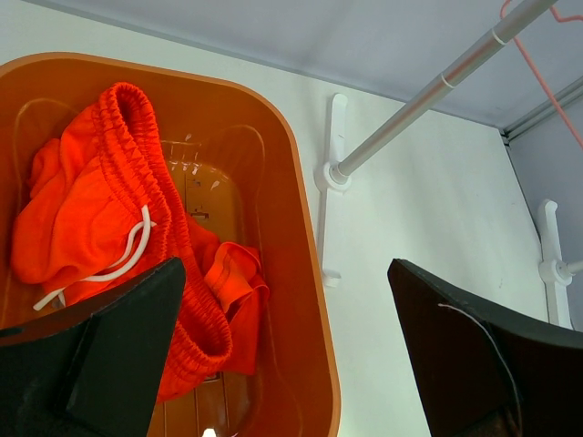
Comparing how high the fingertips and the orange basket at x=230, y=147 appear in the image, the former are lower.
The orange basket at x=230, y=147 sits 33.1 centimeters from the gripper's fingertips.
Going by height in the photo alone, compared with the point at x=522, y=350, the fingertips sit higher.
